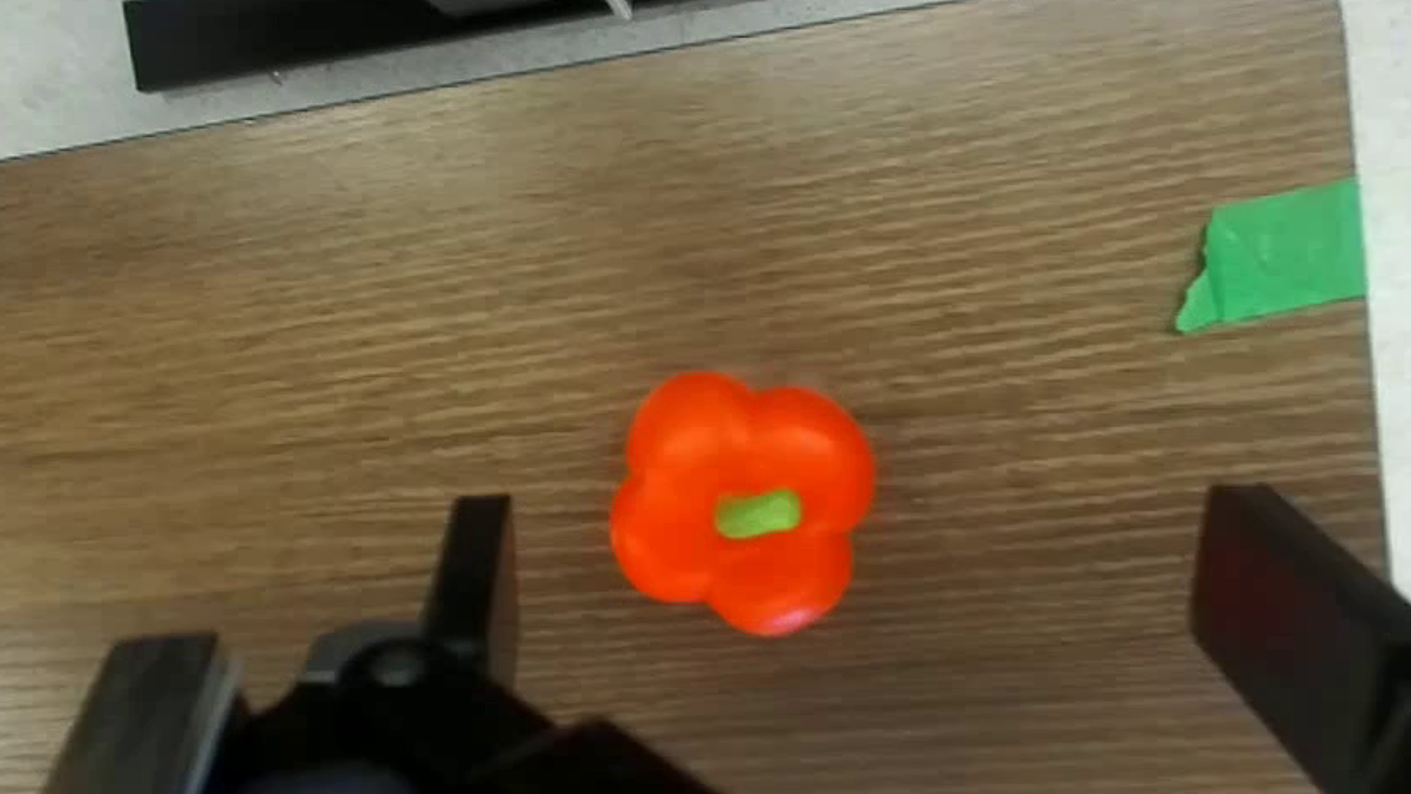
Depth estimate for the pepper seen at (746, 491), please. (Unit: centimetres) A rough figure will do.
24 centimetres
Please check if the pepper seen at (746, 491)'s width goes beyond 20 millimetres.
yes
